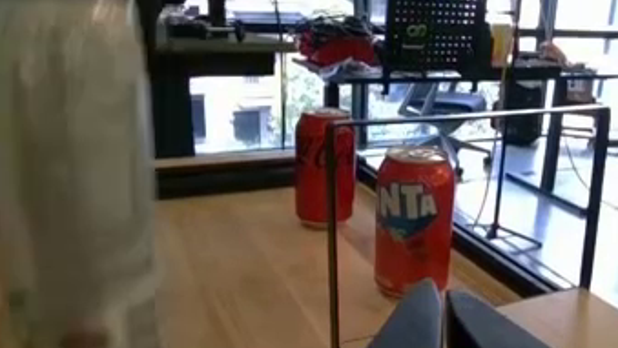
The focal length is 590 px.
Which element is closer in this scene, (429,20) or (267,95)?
(429,20)

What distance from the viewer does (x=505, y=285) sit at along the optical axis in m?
0.519

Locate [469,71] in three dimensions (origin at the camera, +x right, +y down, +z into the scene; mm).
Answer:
(737, -467, 2666)

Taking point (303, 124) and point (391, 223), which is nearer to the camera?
point (391, 223)

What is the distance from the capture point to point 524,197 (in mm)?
3432

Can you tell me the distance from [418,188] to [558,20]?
14.923 ft

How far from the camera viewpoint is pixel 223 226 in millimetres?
663

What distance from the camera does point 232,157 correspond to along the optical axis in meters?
0.882

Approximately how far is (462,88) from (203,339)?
11.172 ft

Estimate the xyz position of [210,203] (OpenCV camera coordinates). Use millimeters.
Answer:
(-116, 37, 744)

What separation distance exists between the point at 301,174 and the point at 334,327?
0.322m

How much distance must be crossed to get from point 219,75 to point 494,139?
2722 millimetres

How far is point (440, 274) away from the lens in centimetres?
49.1

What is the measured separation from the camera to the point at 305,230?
65.6 centimetres

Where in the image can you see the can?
(62, 190)

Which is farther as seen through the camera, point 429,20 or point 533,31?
point 533,31

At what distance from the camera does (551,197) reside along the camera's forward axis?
3309 mm

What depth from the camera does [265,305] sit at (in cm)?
49.5
